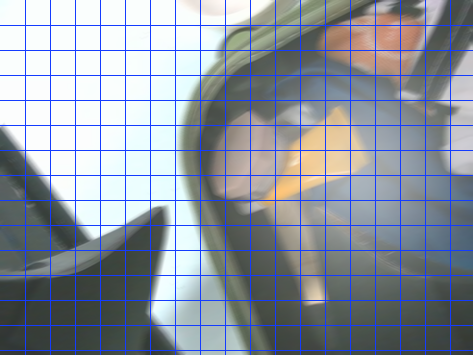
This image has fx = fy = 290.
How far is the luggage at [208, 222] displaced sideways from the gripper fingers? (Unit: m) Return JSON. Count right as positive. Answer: {"right_m": -0.021}
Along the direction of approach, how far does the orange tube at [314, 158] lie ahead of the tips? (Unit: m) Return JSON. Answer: {"estimate_m": 0.057}
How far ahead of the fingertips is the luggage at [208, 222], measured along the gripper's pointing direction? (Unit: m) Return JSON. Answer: {"estimate_m": 0.024}
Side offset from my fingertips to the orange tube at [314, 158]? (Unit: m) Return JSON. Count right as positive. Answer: {"right_m": 0.053}
